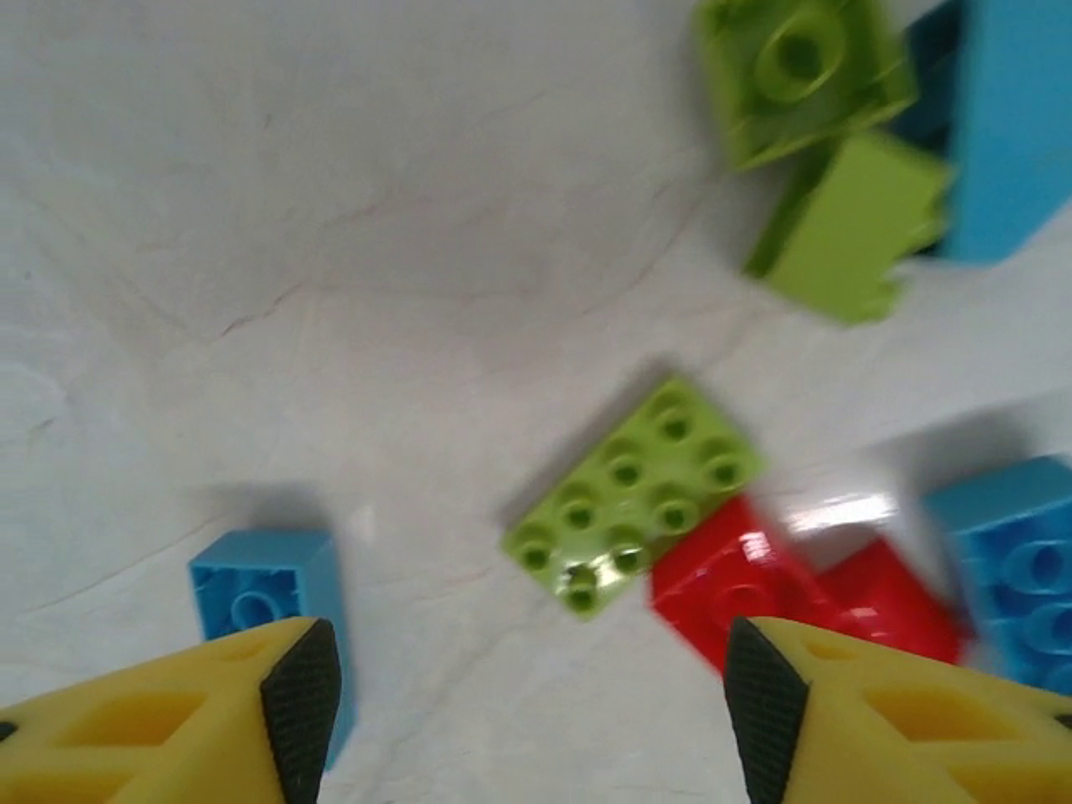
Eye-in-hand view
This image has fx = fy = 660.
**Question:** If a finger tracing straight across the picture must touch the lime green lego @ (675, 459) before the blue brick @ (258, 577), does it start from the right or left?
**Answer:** right

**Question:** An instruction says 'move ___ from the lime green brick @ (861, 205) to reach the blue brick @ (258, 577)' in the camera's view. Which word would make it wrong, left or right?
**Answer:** right

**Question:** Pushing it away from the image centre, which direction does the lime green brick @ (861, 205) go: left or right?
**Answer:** right

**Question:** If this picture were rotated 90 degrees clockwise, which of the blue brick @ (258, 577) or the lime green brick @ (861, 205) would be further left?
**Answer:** the blue brick

